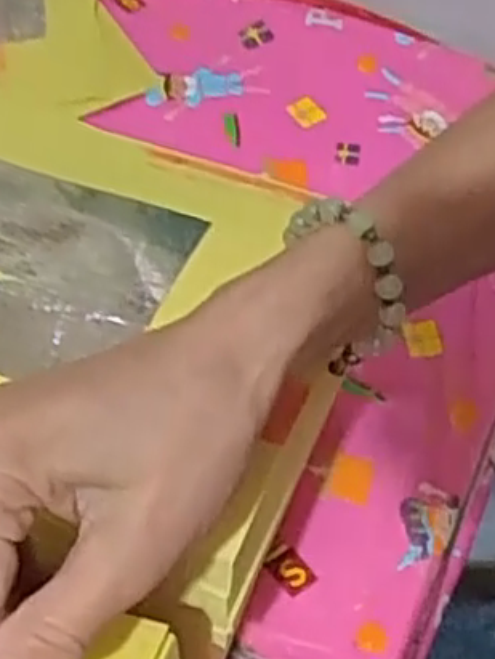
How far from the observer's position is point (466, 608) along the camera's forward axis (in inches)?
24.57

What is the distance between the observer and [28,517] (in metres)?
0.264

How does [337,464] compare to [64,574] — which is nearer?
[64,574]

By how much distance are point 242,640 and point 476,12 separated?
0.406 meters

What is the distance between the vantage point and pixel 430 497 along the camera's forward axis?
0.473 meters

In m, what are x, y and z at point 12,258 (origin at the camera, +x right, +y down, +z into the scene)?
(-0.089, -0.027, 0.385)

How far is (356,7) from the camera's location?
0.664 meters

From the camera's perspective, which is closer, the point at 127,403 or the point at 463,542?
the point at 127,403

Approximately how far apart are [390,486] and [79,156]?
21.0 cm

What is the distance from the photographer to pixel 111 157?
0.417m

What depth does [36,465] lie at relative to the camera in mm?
257

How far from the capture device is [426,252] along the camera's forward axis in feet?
1.012

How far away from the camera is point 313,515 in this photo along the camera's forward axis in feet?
1.542

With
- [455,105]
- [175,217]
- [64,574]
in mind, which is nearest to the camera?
[64,574]

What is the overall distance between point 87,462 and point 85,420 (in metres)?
0.011

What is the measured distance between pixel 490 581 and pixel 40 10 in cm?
83.7

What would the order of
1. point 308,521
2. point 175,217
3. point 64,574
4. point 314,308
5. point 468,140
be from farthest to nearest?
point 308,521 > point 175,217 > point 468,140 > point 314,308 > point 64,574

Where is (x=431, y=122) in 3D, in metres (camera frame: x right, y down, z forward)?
(0.110, -0.123, 0.601)

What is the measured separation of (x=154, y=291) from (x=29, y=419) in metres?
0.125

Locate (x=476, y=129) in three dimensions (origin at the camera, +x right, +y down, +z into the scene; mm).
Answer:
(75, -66, 331)

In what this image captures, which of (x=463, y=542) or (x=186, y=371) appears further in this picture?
(x=463, y=542)

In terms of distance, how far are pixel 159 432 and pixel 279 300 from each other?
0.178 ft

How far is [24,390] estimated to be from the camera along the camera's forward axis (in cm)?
26.5
